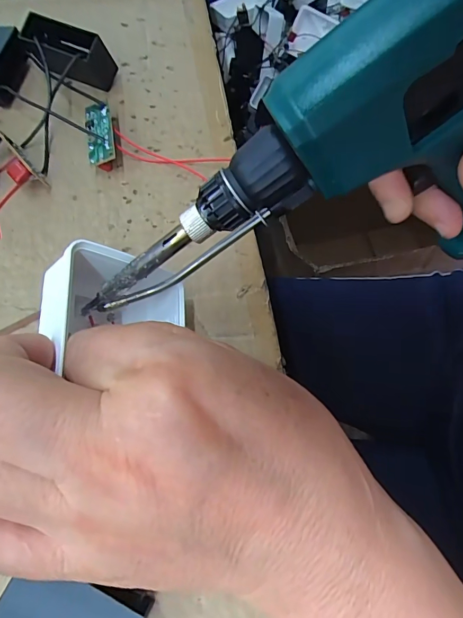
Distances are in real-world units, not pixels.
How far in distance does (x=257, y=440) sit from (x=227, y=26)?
70.5cm

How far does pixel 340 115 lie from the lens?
11.3 cm

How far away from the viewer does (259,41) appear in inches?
23.37

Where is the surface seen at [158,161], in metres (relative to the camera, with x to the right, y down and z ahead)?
(-0.043, -0.086, 0.232)

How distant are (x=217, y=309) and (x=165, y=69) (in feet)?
0.57

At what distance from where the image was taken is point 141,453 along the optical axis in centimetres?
9.1

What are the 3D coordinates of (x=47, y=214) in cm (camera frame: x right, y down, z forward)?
(-10.0, -5.2, 21.7)

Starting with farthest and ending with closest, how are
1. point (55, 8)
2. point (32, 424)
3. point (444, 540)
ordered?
point (444, 540) → point (55, 8) → point (32, 424)

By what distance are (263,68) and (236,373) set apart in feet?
1.98

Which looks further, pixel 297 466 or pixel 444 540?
pixel 444 540

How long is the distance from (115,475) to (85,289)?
0.10 m

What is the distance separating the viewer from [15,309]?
0.20 m

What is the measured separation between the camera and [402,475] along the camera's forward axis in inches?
15.09

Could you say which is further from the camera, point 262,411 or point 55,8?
point 55,8

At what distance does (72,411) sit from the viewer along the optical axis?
3.68 inches

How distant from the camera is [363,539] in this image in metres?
0.11

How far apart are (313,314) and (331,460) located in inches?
10.69

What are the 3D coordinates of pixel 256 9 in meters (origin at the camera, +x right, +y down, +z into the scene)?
(0.037, -0.443, 0.590)

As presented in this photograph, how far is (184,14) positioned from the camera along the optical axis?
286 mm

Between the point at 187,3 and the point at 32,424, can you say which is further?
the point at 187,3

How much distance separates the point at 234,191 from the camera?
132 mm

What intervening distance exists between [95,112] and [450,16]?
0.19 meters

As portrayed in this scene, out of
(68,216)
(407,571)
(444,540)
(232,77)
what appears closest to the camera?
(407,571)
